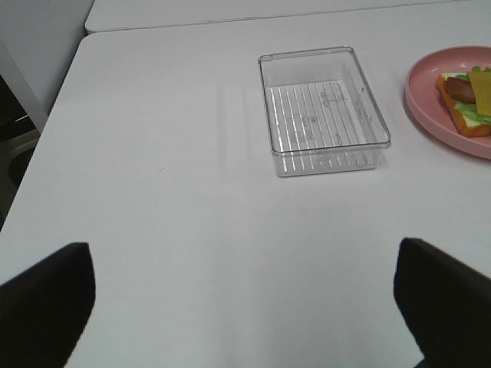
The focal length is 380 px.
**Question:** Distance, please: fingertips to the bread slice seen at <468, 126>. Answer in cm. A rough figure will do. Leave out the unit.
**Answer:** 43

